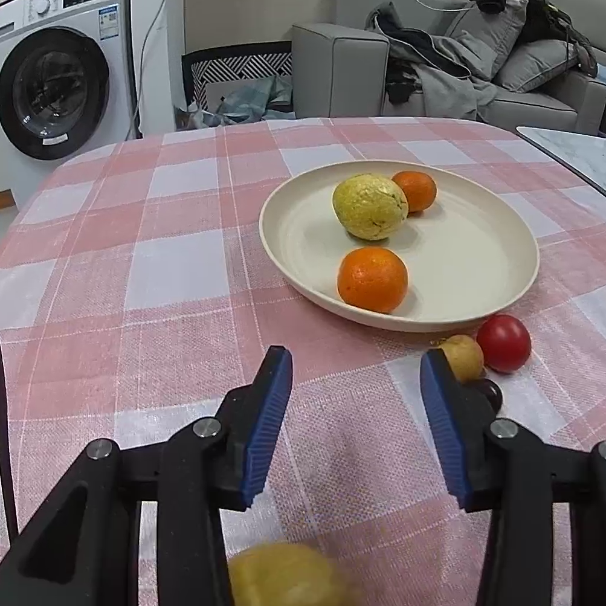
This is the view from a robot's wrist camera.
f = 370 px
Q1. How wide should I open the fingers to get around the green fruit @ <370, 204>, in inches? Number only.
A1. 1.9

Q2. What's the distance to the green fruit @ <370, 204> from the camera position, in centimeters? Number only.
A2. 24.4

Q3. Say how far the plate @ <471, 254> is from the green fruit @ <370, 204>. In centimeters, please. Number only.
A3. 8.7

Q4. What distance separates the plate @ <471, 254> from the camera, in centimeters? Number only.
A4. 27.0

